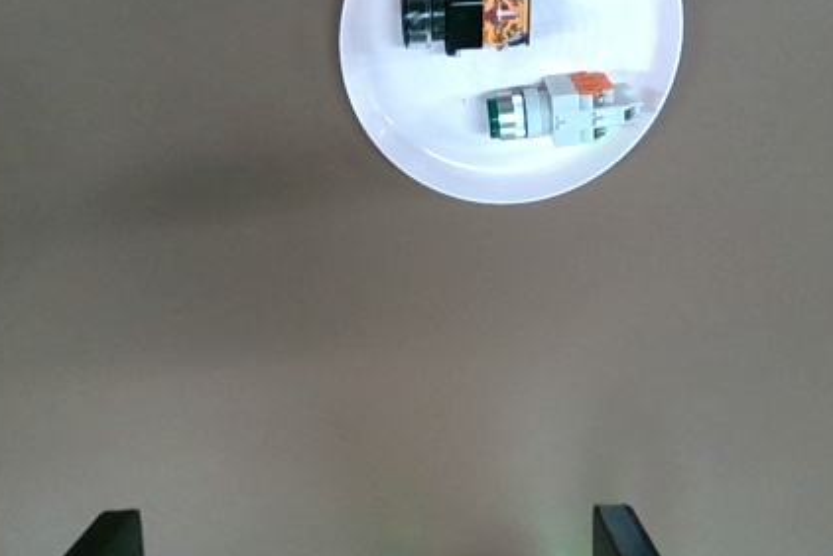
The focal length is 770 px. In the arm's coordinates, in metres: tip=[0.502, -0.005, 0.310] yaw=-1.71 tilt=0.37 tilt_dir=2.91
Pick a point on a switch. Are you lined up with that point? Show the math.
Switch: pixel (467, 14)
Going straight down, the gripper lands at: (410, 94)
Offset right in the picture ≈ 0.030 m
Offset up in the picture ≈ 0.050 m
Picture right, in the arm's axes = (cos(yaw), sin(yaw)) = (cos(-1.71), sin(-1.71)) = (-0.139, -0.990)
Picture up, in the arm's axes = (-sin(yaw), cos(yaw)) = (0.990, -0.139)
Move = offset right * picture right + offset up * picture up = 0.030 * (-0.139, -0.990) + 0.050 * (0.990, -0.139) = (0.045, -0.037) m
Goal = tip + move = (0.502, -0.005) + (0.045, -0.037) = (0.547, -0.042) m
Length of the move = sqrt(0.045^2 + (-0.037)^2) = 0.058 m
Lined up (within 0.02 m)? 0.058 >= 0.02, so no
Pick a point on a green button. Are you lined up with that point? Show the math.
Green button: pixel (556, 109)
Going straight down, the gripper lands at: (410, 94)
Offset right in the picture ≈ 0.079 m
Offset up in the picture ≈ 0.001 m
Picture right, in the arm's axes = (cos(yaw), sin(yaw)) = (cos(-1.71), sin(-1.71)) = (-0.139, -0.990)
Picture up, in the arm's axes = (-sin(yaw), cos(yaw)) = (0.990, -0.139)
Move = offset right * picture right + offset up * picture up = 0.079 * (-0.139, -0.990) + 0.001 * (0.990, -0.139) = (-0.010, -0.078) m
Goal = tip + move = (0.502, -0.005) + (-0.010, -0.078) = (0.492, -0.083) m
Length of the move = sqrt((-0.010)^2 + (-0.078)^2) = 0.079 m
Lined up (within 0.02 m)? 0.079 >= 0.02, so no
